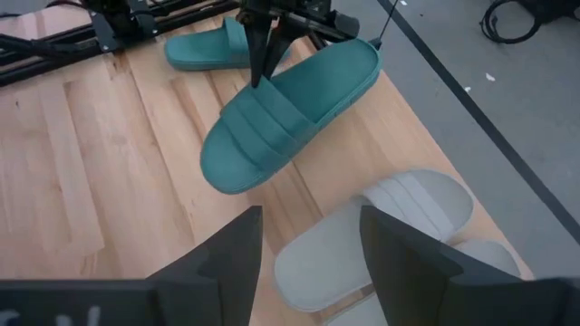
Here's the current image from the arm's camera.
**Tell me the distance from the viewpoint to the surface at 484,167. In m, please.**
roughly 1.41 metres

**0.3 metres: is the surface at 126,240 farther than that from the camera?**
yes

**What's the camera's distance to the surface at 439,77? In m, please.**
roughly 1.62 metres

**How far does the camera sit from the surface at 168,25? In m, please.**
roughly 0.65 metres

**What is the depth value of the surface at 398,244? In m, please.**
roughly 0.08 metres

**At what distance from the camera does the surface at 546,119 appear? In m, please.**
roughly 1.52 metres

